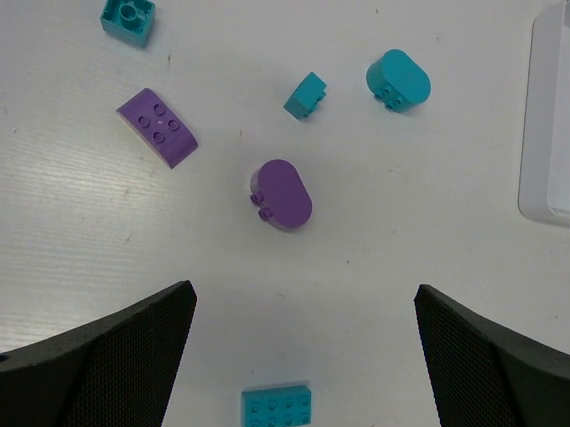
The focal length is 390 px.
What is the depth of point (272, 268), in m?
0.369
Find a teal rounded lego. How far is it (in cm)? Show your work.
Location: (396, 80)
Edge pixels: (376, 61), (419, 103)
Size in the image = √((419 − 376)² + (103 − 61)²) = 60 px
Physical size ≈ 5.9 cm
Depth = focal length × physical size / size in the image = 390 × 5.9 / 60 = 38.4 cm
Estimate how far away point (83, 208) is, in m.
0.311
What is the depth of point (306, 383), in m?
0.383
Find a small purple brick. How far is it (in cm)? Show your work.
Location: (145, 112)
Edge pixels: (145, 140), (173, 113)
Size in the image = √((173 − 145)² + (140 − 113)²) = 39 px
Physical size ≈ 3.2 cm
Depth = focal length × physical size / size in the image = 390 × 3.2 / 39 = 32.0 cm
